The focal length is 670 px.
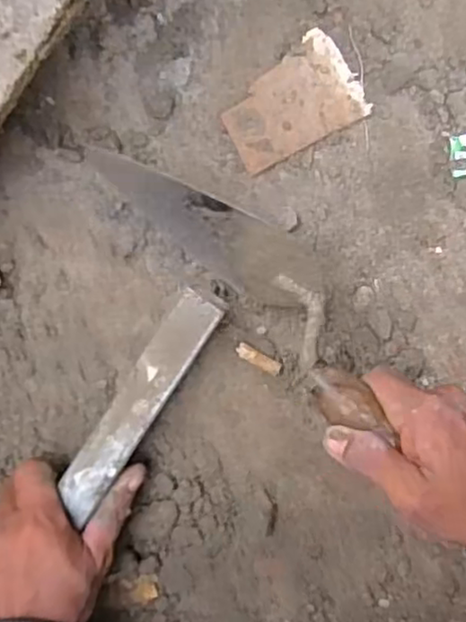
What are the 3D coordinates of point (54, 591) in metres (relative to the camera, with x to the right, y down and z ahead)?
(-0.107, 0.170, 0.431)

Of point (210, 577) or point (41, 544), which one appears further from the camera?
point (210, 577)

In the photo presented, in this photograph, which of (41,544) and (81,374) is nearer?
(41,544)

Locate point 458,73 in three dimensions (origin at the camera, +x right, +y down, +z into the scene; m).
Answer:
(0.152, -0.161, 0.430)

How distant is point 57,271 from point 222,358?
0.12 meters

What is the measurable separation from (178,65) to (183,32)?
0.02 metres

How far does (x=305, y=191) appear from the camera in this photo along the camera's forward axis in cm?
46.1

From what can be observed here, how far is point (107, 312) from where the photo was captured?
1.522 feet

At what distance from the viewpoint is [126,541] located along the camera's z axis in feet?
1.63

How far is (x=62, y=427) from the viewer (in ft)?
1.63

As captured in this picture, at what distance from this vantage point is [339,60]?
1.452 feet

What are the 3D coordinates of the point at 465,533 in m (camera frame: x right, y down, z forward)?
(0.122, 0.116, 0.341)

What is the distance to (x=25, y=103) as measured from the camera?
46.5 cm

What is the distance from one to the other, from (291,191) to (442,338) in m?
0.15

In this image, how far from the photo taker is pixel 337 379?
381 millimetres

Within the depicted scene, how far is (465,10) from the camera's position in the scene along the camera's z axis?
419 mm

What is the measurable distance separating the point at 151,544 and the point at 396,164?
0.32 m

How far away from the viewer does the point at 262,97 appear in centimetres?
45.5

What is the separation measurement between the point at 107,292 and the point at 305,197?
150mm

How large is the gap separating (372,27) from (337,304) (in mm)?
192
